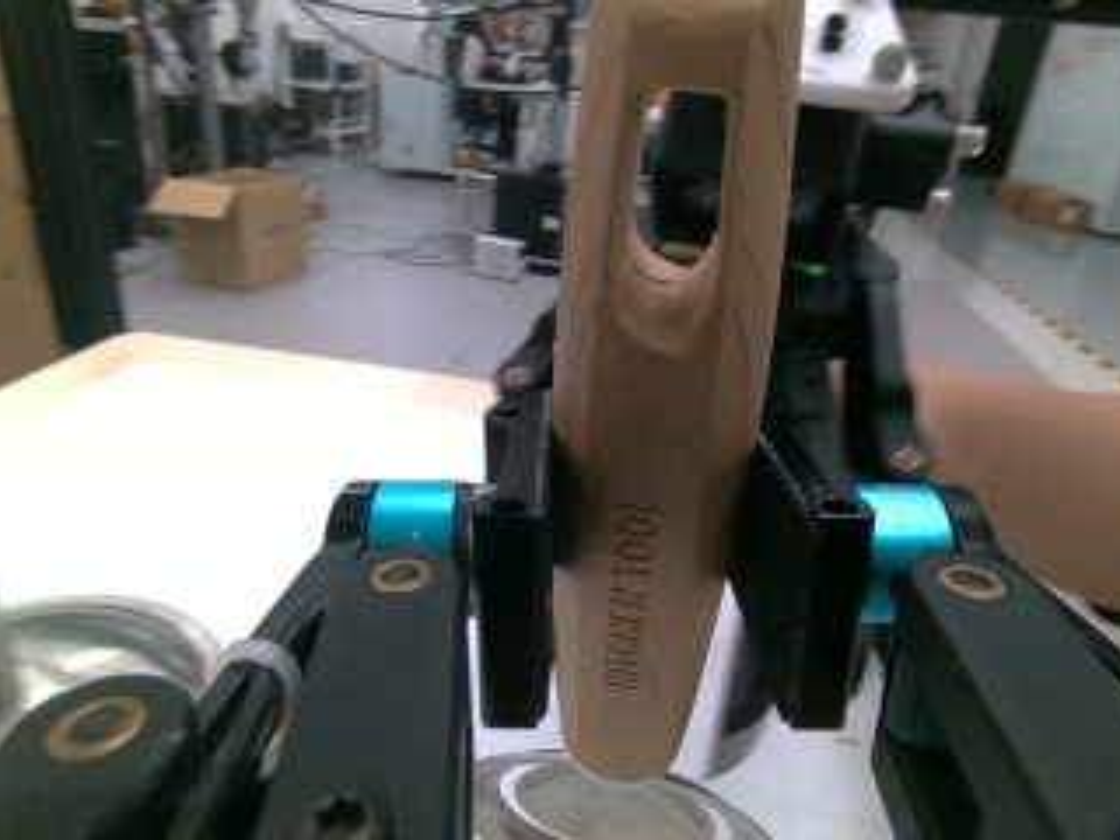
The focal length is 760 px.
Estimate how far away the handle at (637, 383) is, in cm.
8.7
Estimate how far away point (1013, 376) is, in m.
2.506
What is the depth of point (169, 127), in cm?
328.7
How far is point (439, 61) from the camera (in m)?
4.275
